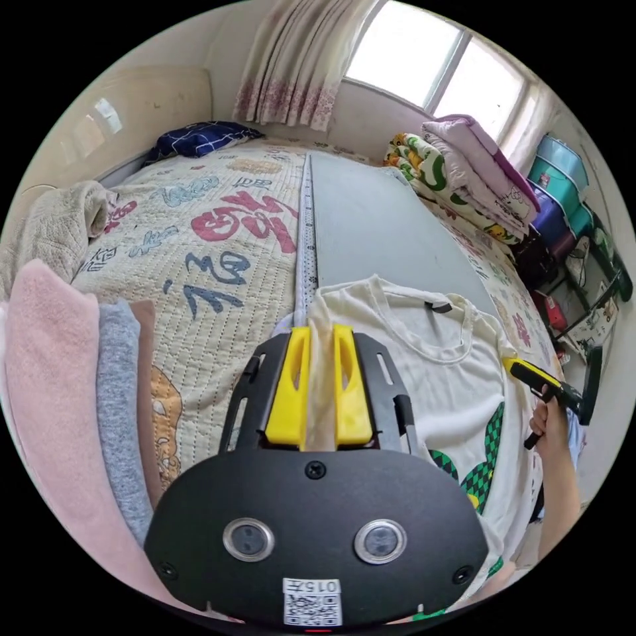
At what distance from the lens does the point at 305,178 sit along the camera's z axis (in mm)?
467

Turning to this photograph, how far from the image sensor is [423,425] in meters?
0.181

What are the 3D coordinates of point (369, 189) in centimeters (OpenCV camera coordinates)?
(17.1, -45.9, 52.6)

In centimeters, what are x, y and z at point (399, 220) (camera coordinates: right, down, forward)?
(21.7, -28.1, 43.4)

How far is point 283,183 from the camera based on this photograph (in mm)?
425

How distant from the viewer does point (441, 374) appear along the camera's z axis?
8.82 inches

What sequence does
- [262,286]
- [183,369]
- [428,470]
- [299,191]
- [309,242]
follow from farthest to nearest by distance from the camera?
[299,191], [309,242], [262,286], [183,369], [428,470]

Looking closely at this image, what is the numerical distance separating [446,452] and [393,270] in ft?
0.953

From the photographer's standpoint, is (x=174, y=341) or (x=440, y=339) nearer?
(x=174, y=341)

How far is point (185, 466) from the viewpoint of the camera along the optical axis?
0.121 m

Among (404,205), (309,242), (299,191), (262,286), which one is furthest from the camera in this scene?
(404,205)

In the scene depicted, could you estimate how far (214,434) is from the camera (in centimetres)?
14.9

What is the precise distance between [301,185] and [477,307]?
55.0cm

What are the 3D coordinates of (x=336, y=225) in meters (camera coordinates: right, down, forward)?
(0.034, -0.192, 0.333)

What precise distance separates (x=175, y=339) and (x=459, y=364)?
399 millimetres

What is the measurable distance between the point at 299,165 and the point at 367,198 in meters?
0.332

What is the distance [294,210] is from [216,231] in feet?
0.565

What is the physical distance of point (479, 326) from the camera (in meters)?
0.274

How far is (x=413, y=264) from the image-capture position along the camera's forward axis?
33.3 centimetres

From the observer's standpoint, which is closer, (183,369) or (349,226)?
(183,369)

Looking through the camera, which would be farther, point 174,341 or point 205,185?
point 205,185

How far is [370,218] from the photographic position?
1.276ft

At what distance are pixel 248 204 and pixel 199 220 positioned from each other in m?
0.113
